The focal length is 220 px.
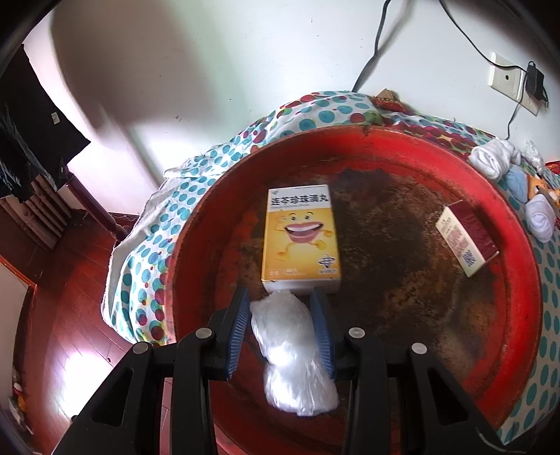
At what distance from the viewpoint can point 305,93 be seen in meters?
0.367

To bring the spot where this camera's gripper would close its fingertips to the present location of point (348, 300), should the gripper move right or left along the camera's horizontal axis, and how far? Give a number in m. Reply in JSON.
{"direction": "right", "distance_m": 0.051}

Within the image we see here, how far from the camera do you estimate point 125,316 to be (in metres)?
0.297

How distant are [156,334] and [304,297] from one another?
10.86 inches

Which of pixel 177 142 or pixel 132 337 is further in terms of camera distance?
pixel 177 142

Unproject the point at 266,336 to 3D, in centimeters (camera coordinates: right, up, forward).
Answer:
(-0.7, -5.2, 10.5)

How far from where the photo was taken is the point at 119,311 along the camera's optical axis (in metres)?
0.307

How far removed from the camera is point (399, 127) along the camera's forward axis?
10.58 inches

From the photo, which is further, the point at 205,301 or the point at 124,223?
the point at 124,223

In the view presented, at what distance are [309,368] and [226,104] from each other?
523 mm

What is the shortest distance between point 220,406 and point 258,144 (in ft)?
1.185

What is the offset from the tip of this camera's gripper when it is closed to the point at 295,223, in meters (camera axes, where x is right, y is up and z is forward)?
(0.012, 0.045, 0.026)

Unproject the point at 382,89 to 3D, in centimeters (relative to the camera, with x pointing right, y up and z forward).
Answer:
(19.9, 28.7, 30.8)

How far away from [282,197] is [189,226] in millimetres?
79

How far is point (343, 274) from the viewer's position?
16.0 cm

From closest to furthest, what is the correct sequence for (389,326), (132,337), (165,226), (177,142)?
(389,326) < (132,337) < (165,226) < (177,142)

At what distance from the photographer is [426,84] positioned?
0.846 ft

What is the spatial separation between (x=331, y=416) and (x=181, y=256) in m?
0.156

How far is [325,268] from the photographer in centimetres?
13.3

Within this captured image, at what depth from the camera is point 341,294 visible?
0.152 meters

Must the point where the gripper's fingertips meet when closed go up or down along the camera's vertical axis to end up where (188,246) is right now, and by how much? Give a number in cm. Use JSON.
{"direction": "up", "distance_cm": 2.8}

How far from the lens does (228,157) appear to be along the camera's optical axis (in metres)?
0.445

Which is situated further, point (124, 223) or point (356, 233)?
point (124, 223)

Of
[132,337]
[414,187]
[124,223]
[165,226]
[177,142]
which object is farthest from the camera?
[124,223]

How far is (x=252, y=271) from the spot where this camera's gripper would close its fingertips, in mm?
49

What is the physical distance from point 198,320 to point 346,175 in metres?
0.203

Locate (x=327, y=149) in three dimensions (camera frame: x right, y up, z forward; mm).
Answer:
(56, 103, 233)
